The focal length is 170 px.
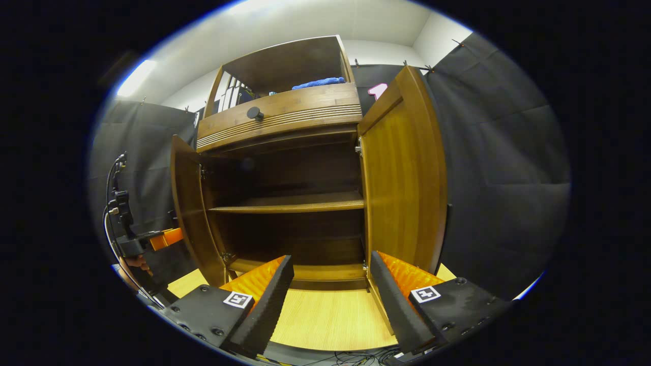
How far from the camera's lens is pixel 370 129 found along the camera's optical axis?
307mm

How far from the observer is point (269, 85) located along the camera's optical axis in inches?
27.97

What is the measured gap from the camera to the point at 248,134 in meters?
0.385

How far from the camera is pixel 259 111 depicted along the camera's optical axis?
33.4cm

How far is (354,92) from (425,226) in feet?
1.326

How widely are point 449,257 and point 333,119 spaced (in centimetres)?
117.1

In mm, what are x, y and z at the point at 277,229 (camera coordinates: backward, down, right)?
(-872, 276, -278)

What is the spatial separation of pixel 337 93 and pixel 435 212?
1.309 feet

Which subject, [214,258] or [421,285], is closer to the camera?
[421,285]

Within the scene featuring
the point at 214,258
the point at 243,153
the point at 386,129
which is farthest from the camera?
the point at 243,153

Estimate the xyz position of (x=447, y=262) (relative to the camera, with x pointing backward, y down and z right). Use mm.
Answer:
(-770, 585, 833)

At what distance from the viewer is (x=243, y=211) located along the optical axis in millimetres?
480

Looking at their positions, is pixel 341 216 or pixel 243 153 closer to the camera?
pixel 243 153

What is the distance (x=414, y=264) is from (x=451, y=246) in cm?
100.5

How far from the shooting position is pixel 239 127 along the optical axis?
381 mm

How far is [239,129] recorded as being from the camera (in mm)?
382

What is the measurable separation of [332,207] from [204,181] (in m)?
0.469

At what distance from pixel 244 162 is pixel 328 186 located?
44.3 cm

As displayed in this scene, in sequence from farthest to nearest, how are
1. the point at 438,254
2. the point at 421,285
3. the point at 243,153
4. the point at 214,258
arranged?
the point at 243,153
the point at 214,258
the point at 438,254
the point at 421,285

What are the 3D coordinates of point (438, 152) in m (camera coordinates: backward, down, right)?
(-0.111, -0.033, 0.094)

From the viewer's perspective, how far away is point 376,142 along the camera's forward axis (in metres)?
0.281

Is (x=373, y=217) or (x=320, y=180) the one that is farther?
(x=320, y=180)

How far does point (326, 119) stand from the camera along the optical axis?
0.375 metres
